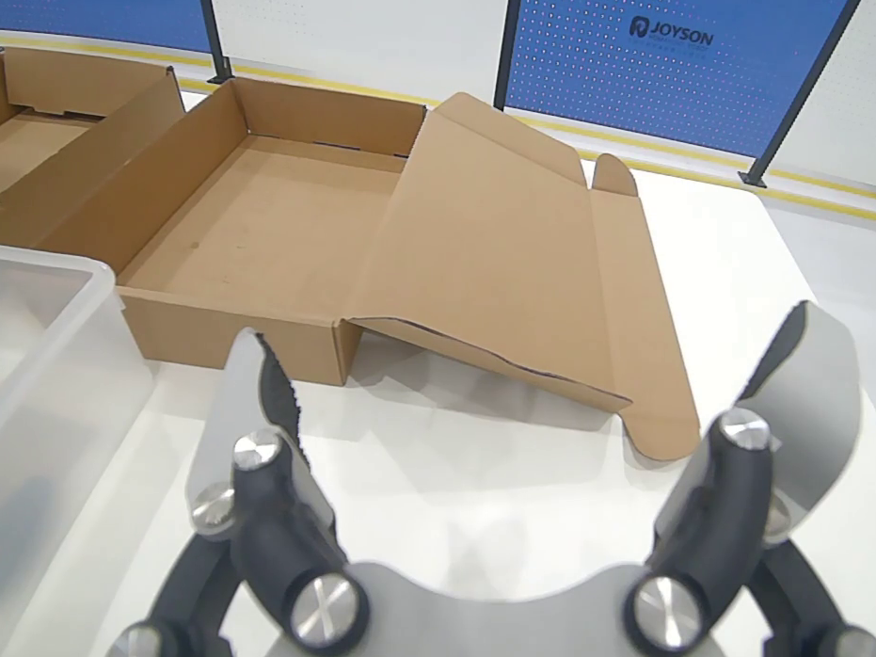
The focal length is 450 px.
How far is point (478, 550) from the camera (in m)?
0.26
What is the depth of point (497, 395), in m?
0.33
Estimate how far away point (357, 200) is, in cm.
45.6
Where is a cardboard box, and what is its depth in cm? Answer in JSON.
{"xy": [282, 212], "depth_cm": 42.7}
